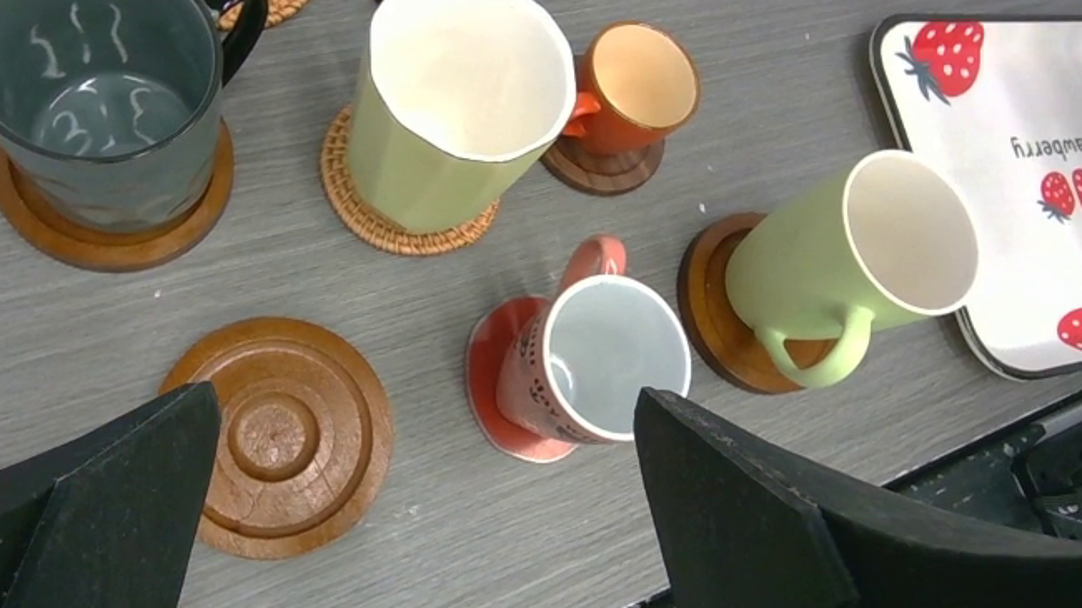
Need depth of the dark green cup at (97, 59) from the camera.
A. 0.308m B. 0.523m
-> A
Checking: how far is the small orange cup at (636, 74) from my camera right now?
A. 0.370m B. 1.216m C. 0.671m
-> A
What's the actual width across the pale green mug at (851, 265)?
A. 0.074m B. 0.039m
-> A
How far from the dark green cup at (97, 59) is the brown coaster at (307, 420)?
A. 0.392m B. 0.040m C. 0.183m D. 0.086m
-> C
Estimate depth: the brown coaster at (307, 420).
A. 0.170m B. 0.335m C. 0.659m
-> B
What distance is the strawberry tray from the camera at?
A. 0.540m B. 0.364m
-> A
